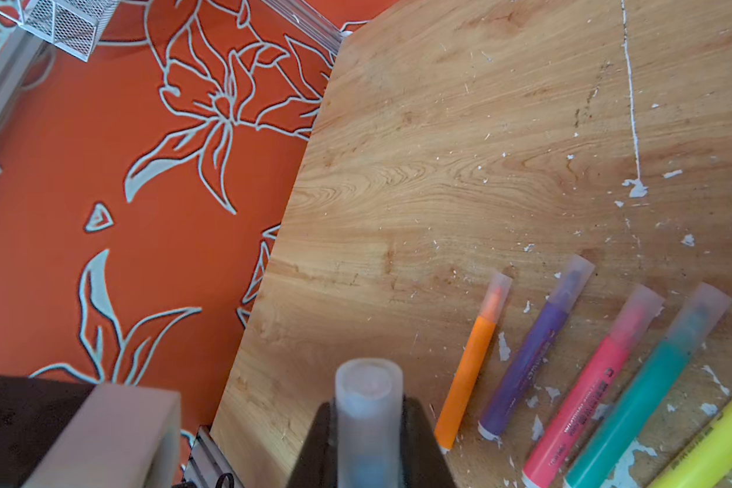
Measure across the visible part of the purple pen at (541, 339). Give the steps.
Actual size ≈ 13.3 cm
Opposite edges: (485, 438), (586, 260)
Size in the image = √((586 - 485)² + (438 - 260)²) = 205 px
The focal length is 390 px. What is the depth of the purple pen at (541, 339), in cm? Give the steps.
Distance = focal length · actual size / size in the image = 390 · 13.3 / 205 = 25.3 cm
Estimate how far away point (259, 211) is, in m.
0.737
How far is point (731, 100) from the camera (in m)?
0.243
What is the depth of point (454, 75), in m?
0.473
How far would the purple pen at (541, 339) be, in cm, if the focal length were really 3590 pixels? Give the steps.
Distance = focal length · actual size / size in the image = 3590 · 13.3 / 205 = 232.9 cm
